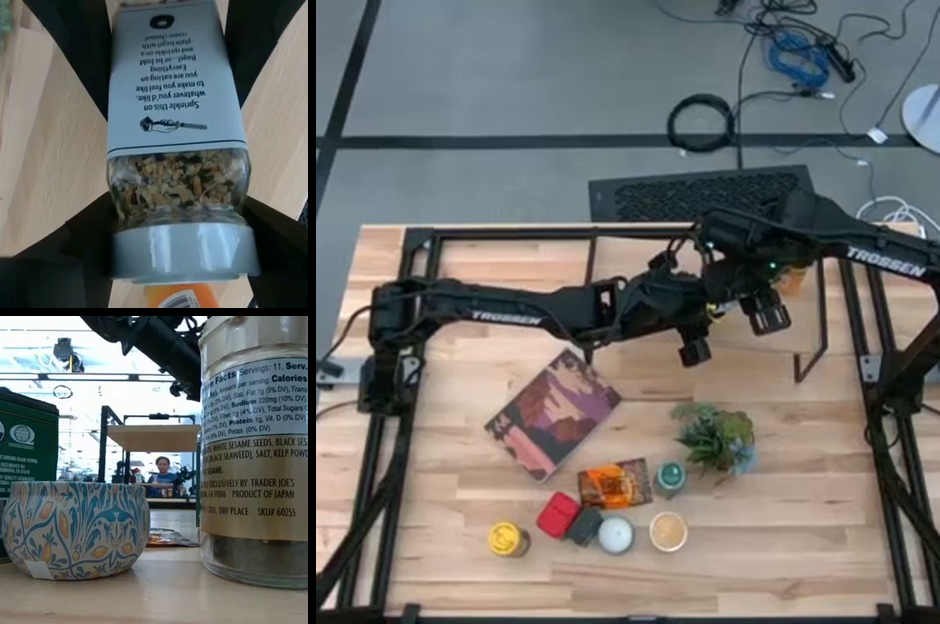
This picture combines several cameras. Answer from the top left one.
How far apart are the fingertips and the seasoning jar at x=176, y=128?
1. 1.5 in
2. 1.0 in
1
